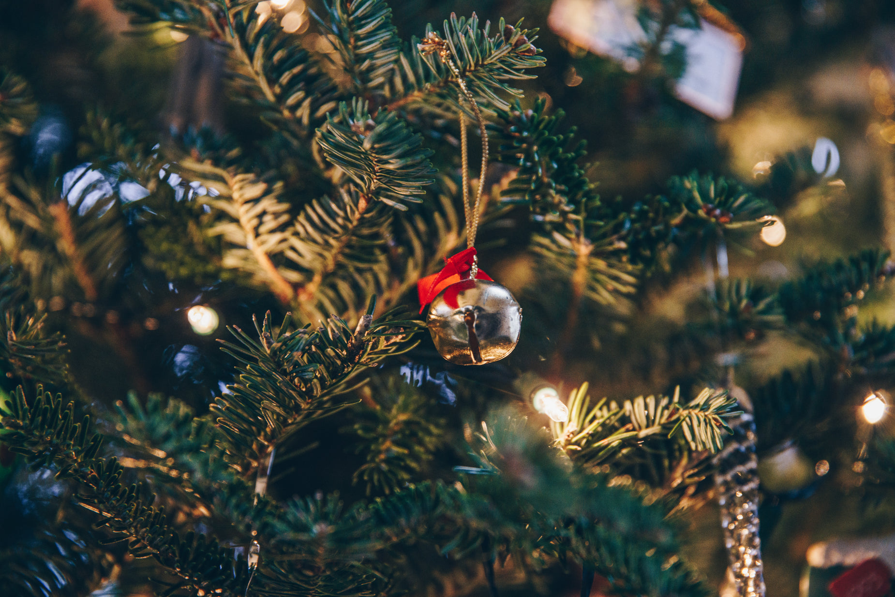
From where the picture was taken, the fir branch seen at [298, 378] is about 216 millimetres away.
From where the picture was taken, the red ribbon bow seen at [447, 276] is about 249 millimetres away.
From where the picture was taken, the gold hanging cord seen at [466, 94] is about 227 millimetres away.
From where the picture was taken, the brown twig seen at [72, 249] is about 316 millimetres away.
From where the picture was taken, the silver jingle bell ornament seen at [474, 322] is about 231 millimetres away.
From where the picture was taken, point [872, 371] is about 300 millimetres away.
